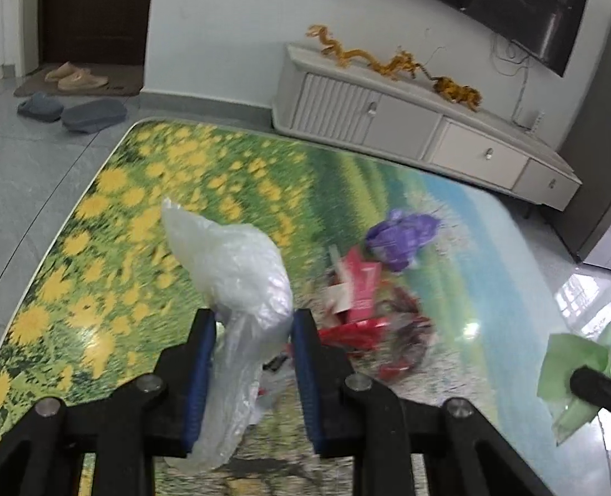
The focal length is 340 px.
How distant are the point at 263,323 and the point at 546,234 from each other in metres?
2.16

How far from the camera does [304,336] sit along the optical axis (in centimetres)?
10.8

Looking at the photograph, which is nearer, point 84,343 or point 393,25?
point 84,343

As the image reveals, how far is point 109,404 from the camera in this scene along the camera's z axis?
0.06 meters

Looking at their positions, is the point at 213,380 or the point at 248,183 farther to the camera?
the point at 248,183

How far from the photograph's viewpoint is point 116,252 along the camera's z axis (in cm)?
24.3

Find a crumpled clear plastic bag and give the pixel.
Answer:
(232, 277)

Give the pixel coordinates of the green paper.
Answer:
[559,365]

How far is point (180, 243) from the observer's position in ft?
0.46

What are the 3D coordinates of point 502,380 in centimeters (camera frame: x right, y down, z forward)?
(18.7, 12.3, 26.2)

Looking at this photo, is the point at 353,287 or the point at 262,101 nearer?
the point at 353,287

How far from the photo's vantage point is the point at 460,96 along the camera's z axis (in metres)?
1.32

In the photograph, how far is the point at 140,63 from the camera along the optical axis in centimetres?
168.9

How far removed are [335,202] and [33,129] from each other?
142.3 centimetres

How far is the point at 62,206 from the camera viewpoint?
2.725 feet

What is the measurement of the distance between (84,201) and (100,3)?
2041 mm

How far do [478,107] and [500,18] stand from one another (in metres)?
0.47

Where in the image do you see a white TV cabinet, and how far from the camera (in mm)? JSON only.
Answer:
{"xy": [415, 122], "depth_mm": 1237}

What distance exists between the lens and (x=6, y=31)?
112.3 centimetres

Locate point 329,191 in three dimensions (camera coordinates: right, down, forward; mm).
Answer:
(28, -64, 386)
